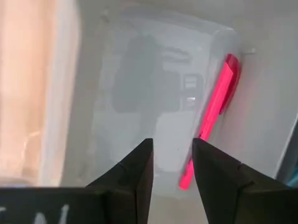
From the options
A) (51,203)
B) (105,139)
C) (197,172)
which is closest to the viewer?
(51,203)

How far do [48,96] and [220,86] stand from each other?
0.515 ft

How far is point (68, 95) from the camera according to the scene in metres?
0.19

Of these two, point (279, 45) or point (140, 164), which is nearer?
point (140, 164)

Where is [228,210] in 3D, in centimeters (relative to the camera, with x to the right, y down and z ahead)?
(2.6, 3.2, 6.4)

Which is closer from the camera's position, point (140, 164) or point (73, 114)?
point (140, 164)

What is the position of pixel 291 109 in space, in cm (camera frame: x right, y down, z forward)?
(8.7, -0.1, 11.8)

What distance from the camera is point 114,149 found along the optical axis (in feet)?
0.65

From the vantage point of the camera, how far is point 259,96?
15.2 cm

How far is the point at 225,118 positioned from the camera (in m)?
0.19

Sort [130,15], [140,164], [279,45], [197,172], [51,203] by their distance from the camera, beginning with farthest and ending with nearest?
[130,15], [279,45], [197,172], [140,164], [51,203]

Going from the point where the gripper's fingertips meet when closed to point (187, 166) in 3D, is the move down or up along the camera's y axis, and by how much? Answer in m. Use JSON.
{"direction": "down", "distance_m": 0.034}

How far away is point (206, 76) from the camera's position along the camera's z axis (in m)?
0.18

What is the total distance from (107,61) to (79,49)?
0.086 ft

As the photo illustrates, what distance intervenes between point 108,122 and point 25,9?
0.382 ft

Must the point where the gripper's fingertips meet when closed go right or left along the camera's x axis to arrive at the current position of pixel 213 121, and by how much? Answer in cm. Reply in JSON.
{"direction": "right", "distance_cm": 4.7}

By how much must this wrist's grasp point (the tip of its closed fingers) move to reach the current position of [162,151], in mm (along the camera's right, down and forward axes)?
(-1, 19, 91)

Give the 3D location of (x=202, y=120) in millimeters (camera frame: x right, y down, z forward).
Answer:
(52, 9, 193)

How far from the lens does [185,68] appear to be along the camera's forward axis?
0.18 m

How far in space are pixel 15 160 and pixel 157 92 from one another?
0.15 metres

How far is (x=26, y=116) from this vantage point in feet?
0.62

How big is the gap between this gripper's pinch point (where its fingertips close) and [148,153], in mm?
29

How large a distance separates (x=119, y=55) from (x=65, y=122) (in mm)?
82

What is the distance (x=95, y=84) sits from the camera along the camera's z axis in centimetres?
18.5

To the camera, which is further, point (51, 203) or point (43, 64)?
point (43, 64)

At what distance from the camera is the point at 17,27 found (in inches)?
6.80

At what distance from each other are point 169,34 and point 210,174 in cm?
13.4
